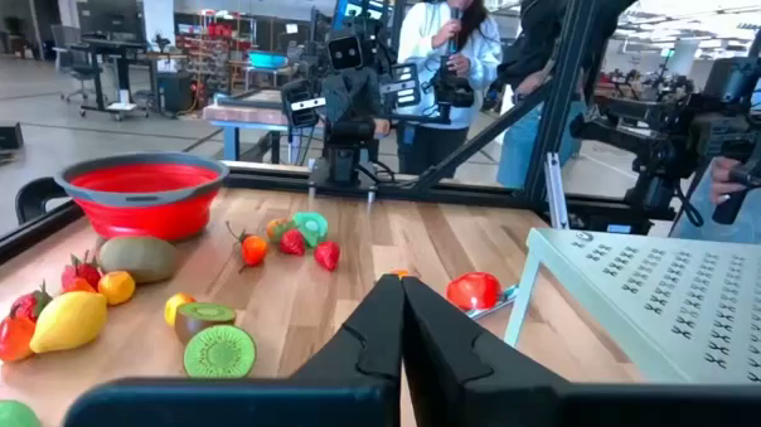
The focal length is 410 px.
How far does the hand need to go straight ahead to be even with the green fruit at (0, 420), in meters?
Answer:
0.084 m.
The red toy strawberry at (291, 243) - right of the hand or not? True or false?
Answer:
False.
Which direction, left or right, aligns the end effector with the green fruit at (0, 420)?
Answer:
Left.
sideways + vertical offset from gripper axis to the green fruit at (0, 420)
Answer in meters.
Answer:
Left: 0.217 m / down: 0.127 m.
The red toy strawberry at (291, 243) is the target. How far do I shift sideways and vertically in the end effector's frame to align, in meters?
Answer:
Left: 0.091 m / down: 0.120 m.
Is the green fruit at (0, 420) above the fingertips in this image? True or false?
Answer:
False.
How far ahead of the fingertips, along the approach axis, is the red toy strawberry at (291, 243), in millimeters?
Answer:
342 mm.
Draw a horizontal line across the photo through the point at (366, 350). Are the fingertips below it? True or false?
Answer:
False.
